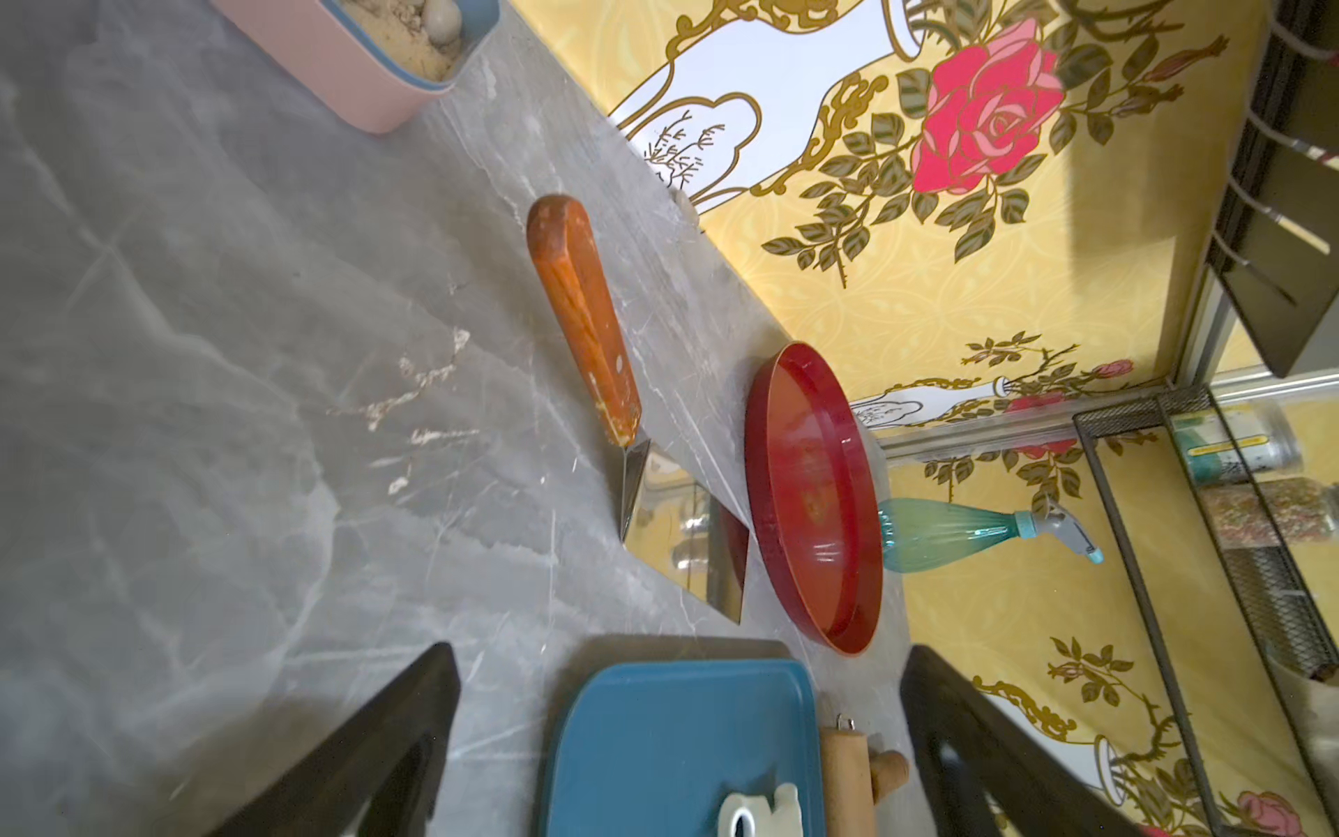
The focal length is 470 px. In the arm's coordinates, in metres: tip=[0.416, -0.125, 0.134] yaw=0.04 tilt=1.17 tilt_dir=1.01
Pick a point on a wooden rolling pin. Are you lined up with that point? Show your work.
Wooden rolling pin: at (862, 780)
Going straight down, the gripper lands at: (386, 647)
Error right in the image: about 0.364 m
Error up in the image: about -0.106 m
Image right, in the arm's axes = (cos(yaw), sin(yaw)) = (cos(0.04), sin(0.04)) = (0.999, 0.040)
Image up, in the arm's axes = (-sin(yaw), cos(yaw)) = (-0.040, 0.999)
Move = error right * image right + error up * image up = 0.364 * (0.999, 0.040) + (-0.106) * (-0.040, 0.999) = (0.368, -0.091) m
New position = tip + move = (0.416, -0.125) + (0.368, -0.091) = (0.784, -0.216) m
Length of the move = sqrt(0.368^2 + (-0.091)^2) = 0.379 m
Lined up (within 0.02 m)? 0.379 >= 0.02, so no
